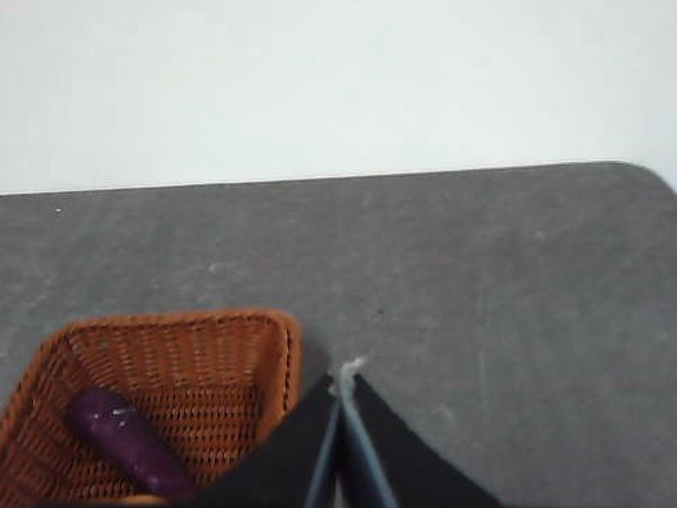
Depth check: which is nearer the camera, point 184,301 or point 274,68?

point 184,301

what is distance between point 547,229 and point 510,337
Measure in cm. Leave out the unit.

19.0

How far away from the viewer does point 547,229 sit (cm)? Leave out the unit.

68.6

